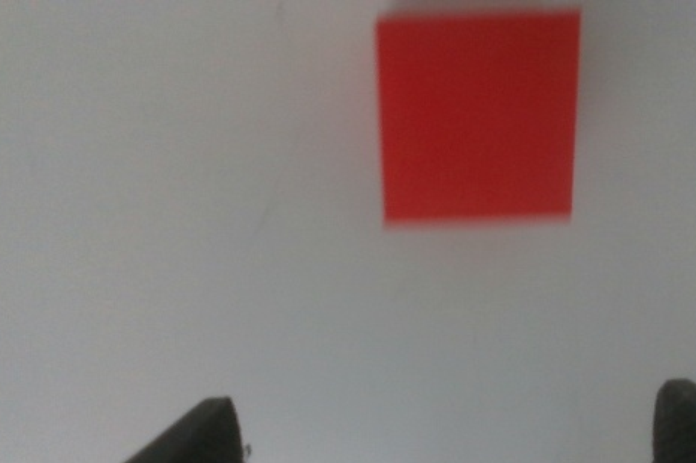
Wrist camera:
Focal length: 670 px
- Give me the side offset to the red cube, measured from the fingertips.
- 0.6 cm to the right.
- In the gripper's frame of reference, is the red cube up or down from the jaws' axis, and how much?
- 5.6 cm up.
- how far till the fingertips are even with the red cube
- About 6.9 cm.
